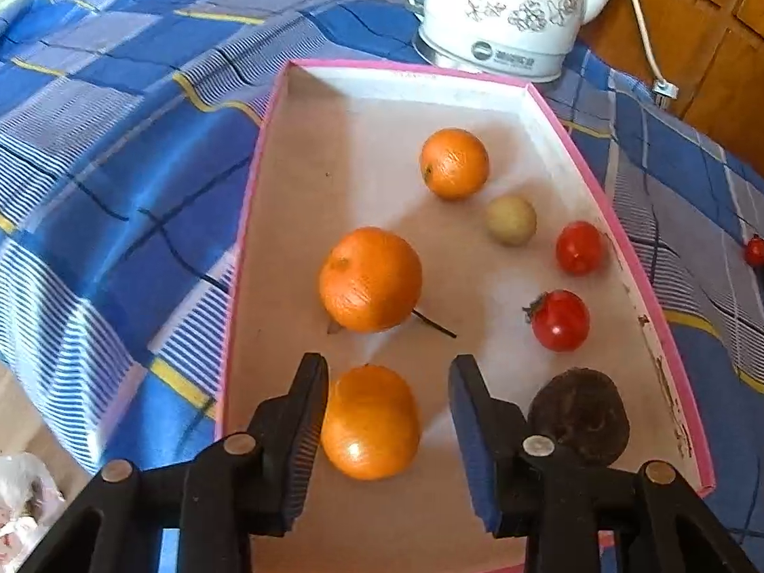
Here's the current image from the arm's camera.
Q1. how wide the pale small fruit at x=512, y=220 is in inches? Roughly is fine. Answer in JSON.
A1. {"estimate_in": 1}

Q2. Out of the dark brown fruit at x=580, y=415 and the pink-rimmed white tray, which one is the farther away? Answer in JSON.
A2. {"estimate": "pink-rimmed white tray"}

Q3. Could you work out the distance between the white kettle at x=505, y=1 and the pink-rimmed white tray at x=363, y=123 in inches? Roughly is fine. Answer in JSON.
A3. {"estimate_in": 6}

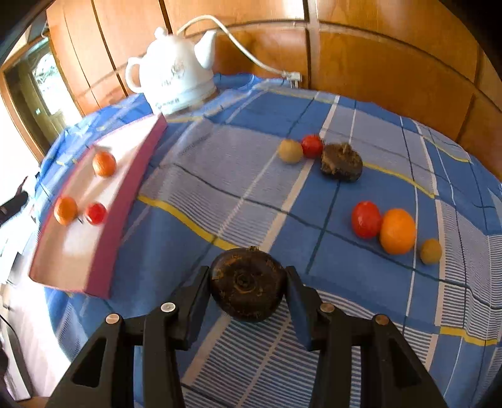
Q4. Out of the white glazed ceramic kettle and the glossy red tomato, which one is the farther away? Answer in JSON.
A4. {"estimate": "white glazed ceramic kettle"}

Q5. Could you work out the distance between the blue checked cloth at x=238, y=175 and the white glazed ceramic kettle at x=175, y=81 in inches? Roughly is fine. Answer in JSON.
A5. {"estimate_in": 10}

